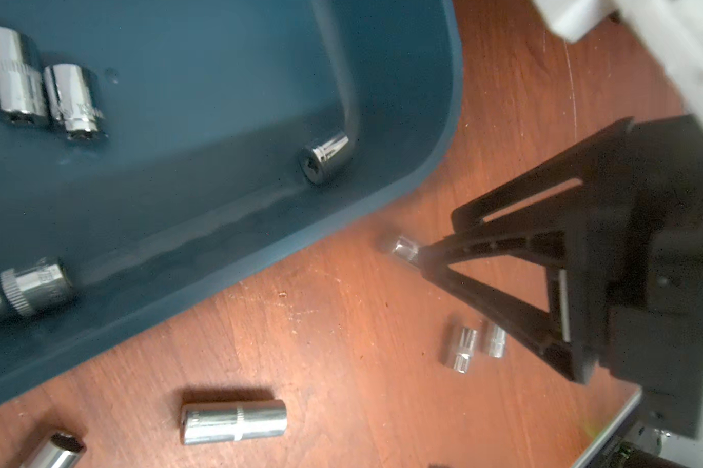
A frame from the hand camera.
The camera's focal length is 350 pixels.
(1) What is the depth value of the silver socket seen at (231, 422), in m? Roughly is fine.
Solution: Approximately 0.16 m.
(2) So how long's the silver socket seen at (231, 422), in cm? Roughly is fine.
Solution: 5 cm.
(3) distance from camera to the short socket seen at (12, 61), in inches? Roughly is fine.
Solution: 5 in, roughly.
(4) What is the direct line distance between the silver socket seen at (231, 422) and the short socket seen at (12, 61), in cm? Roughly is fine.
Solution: Straight line: 15 cm.
